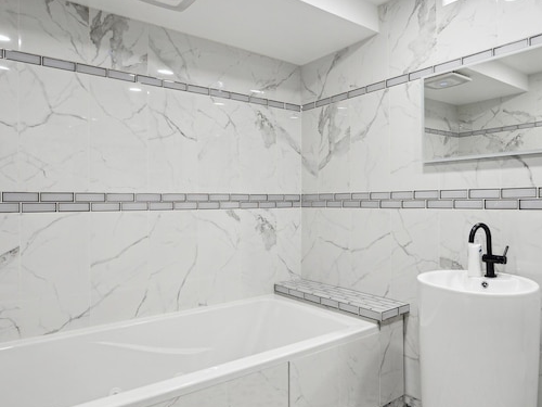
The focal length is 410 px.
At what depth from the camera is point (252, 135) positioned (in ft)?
9.20

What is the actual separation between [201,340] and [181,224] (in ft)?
2.29

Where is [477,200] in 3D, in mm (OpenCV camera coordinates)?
(1031, -16, 2022)

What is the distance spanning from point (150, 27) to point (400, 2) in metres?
1.46

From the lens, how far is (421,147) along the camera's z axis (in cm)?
227

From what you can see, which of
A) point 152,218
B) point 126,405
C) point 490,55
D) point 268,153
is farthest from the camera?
point 268,153

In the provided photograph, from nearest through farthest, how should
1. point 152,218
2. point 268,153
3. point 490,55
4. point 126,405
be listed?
point 126,405
point 490,55
point 152,218
point 268,153

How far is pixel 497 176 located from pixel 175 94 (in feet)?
5.94

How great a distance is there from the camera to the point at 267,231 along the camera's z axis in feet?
9.45

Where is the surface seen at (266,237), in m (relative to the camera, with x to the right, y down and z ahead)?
(-0.03, 0.24, 2.87)

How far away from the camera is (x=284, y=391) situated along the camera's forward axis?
1.78 m

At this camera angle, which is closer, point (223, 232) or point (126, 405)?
point (126, 405)

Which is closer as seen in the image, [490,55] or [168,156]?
[490,55]

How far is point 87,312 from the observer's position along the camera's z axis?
2.17m

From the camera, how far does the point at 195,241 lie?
2.53 m

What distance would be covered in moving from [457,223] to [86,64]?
212 centimetres

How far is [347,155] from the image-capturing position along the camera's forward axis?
2.71 metres

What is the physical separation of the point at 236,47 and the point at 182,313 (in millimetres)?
1739

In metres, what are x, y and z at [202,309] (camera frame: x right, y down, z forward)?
(-0.42, 0.65, 2.51)

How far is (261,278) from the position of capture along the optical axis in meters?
2.84

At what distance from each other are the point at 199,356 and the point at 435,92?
78.1 inches

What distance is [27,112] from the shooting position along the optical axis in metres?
2.00
